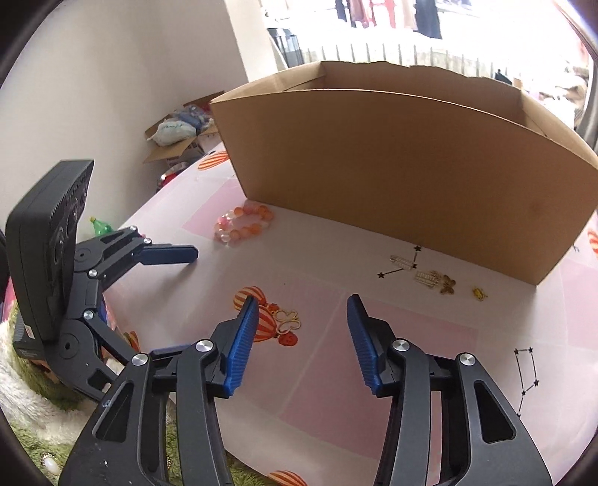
[INFO] farther from viewpoint the spot at pixel (373,276) vs the spot at pixel (329,354): the spot at pixel (373,276)
[INFO] 3D dist the spot at pixel (373,276) to the spot at pixel (334,390): 3.6 inches
[INFO] further back: the spot at pixel (430,198) or the spot at pixel (156,409): the spot at pixel (430,198)
